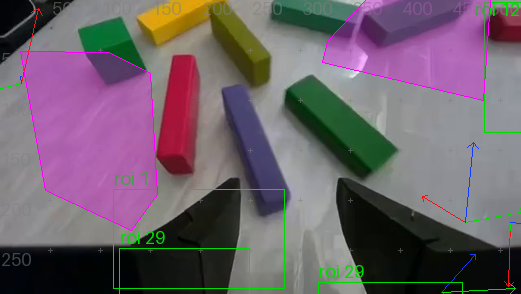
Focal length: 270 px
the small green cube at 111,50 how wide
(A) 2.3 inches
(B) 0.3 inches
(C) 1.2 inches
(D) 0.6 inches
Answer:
C
